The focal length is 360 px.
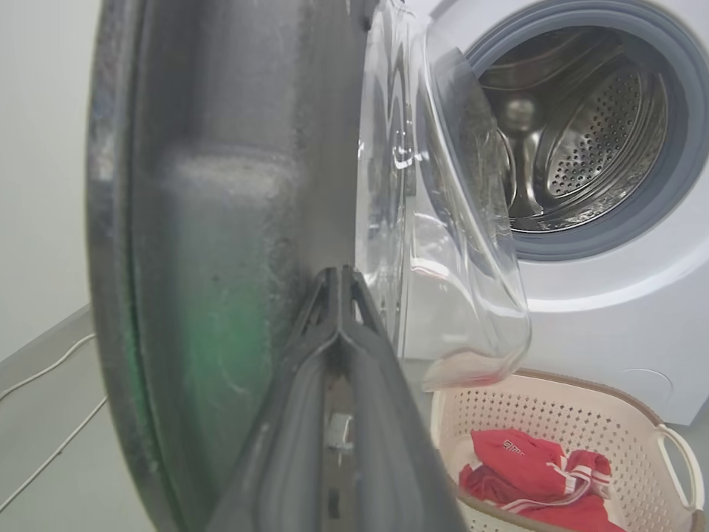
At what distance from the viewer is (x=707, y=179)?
1.482 ft

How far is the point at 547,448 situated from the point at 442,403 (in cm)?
22.1

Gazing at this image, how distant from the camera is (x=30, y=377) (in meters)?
0.816

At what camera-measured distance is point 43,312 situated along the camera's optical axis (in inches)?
33.68

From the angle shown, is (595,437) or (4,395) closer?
(595,437)

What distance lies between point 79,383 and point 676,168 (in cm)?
115.7

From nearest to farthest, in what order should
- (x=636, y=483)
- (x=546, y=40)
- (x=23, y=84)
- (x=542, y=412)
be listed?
(x=546, y=40) < (x=636, y=483) < (x=542, y=412) < (x=23, y=84)

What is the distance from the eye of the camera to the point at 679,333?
1.773ft

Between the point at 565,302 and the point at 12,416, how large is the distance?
1084mm

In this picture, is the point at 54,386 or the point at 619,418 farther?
the point at 54,386

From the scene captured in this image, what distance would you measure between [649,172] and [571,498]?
0.440 m

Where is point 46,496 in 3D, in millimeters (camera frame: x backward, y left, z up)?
(-577, 514, -385)

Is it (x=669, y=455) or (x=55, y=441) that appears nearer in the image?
(x=669, y=455)

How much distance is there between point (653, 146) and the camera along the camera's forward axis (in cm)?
46.9

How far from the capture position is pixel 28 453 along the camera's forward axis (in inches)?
25.35

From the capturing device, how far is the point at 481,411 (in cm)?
62.2

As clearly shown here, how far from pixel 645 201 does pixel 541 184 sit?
0.440 feet

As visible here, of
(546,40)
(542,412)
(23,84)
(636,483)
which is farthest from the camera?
(23,84)

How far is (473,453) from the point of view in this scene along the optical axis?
1.911ft

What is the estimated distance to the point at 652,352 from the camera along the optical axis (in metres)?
0.567

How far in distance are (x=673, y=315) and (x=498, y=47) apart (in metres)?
0.459

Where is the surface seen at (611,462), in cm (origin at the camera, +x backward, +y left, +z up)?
(-55.3, -39.1, -29.9)

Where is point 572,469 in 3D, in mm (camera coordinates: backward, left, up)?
(-479, -285, -267)
